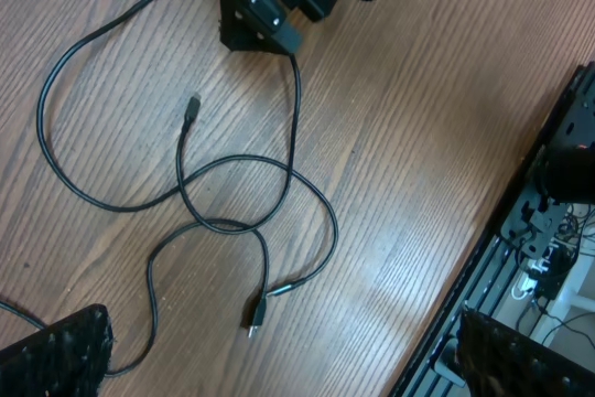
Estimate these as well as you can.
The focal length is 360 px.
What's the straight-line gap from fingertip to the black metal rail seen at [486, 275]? I'd put it at 410 mm.
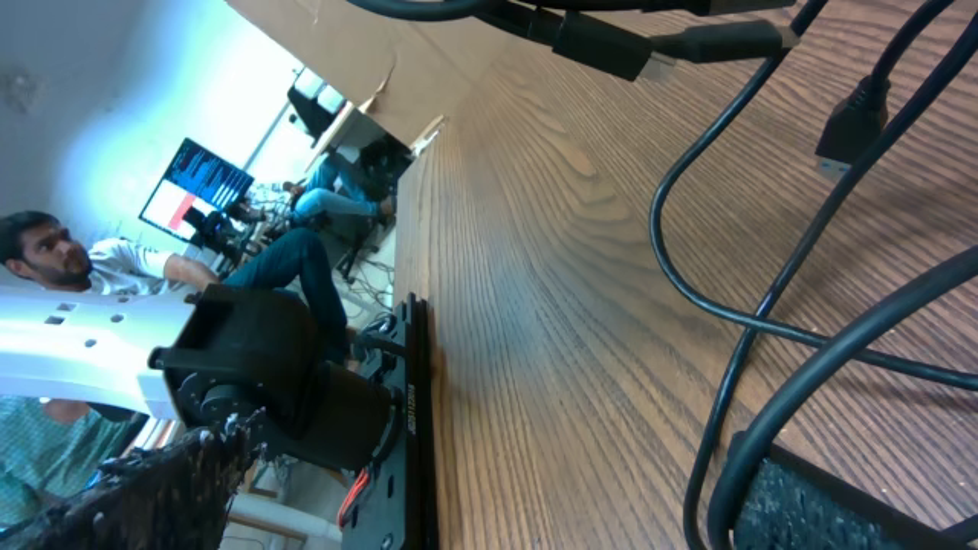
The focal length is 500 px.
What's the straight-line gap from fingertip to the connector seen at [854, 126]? I'd put it at 177 mm.
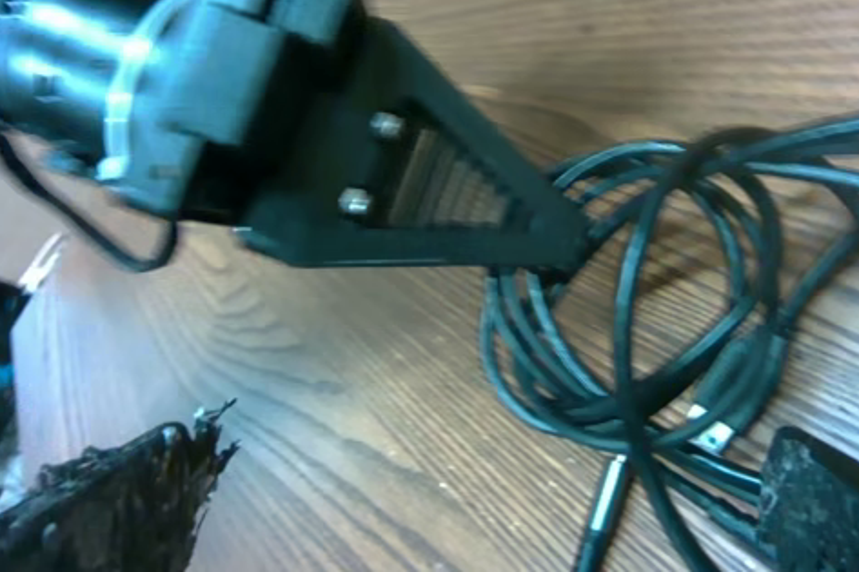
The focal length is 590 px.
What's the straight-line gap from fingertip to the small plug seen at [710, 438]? I'd put it at 94 mm.
